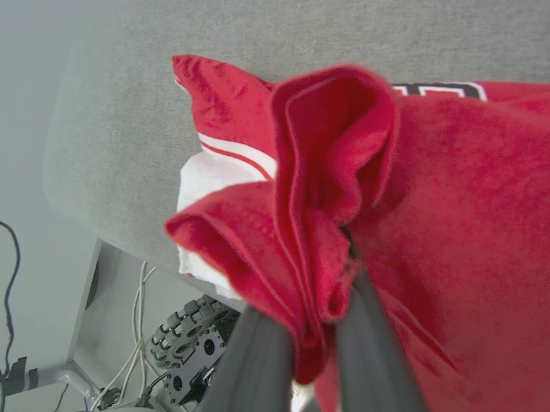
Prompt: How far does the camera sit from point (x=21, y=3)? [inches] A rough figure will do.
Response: 29 in

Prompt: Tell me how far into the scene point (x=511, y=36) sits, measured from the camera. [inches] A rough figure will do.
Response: 5 in

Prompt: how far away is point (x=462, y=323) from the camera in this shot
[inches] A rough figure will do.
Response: 5 in

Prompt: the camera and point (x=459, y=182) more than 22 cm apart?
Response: nope

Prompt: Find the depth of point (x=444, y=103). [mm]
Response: 128 mm

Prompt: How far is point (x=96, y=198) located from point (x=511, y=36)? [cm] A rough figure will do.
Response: 43 cm

